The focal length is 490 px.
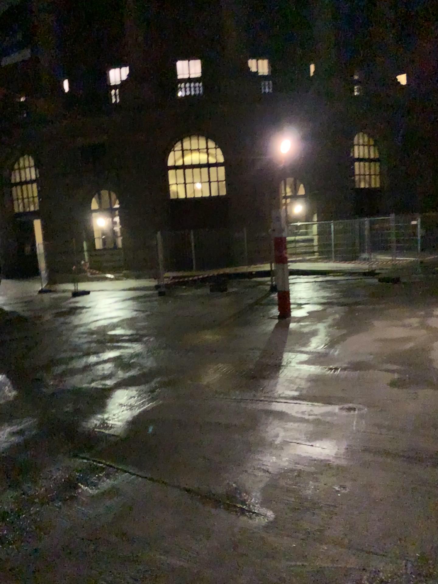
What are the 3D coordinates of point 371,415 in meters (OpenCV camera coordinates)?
(1.21, 1.02, 3.82)

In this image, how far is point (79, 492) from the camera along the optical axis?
285 centimetres

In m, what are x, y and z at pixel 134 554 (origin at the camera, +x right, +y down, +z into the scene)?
(-0.39, 1.25, 2.26)

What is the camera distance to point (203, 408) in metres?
4.22

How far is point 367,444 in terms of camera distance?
3.30 meters

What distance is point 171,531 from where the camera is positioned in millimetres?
2420

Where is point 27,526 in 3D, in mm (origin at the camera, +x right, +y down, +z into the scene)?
(-989, 1252, 2523)

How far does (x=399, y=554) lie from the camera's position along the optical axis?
2.15 meters

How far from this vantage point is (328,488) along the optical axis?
2742 millimetres

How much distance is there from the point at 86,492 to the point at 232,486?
85cm

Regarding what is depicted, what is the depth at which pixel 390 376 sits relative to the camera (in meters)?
4.74

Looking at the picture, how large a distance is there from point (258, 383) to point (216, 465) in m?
1.82

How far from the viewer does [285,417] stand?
12.8 ft

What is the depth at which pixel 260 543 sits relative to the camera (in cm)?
229
